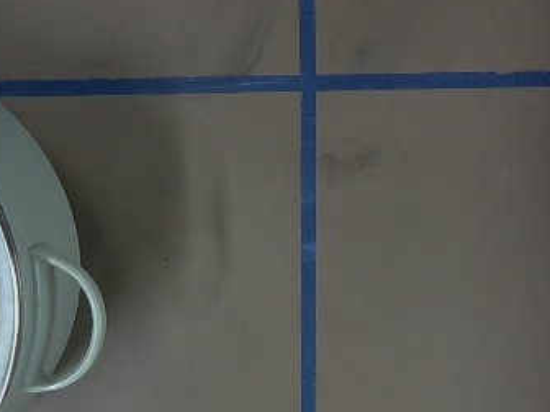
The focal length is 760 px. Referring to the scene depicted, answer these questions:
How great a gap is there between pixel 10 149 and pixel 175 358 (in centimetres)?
17.9

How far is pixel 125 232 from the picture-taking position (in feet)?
1.598

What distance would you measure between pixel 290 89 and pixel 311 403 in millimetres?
207

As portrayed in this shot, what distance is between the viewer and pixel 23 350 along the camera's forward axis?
0.361 metres

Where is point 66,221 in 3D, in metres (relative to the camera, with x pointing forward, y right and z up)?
(0.427, -0.118, -0.009)

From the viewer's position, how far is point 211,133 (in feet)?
1.585

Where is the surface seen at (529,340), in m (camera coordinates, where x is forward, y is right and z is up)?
(0.500, 0.170, -0.090)

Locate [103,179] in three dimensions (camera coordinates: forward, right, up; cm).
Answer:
(48.4, -10.9, 1.7)

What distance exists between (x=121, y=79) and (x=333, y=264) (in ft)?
0.581

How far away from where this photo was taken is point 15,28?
1.557ft

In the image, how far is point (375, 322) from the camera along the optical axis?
0.497m

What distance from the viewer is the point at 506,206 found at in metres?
0.492

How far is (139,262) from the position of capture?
1.604ft

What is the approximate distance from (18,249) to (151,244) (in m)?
0.141

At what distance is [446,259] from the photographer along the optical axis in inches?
19.46

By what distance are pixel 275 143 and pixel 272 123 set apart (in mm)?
12

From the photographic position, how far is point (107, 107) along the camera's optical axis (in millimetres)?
480

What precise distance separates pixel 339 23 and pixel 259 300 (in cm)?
18.1
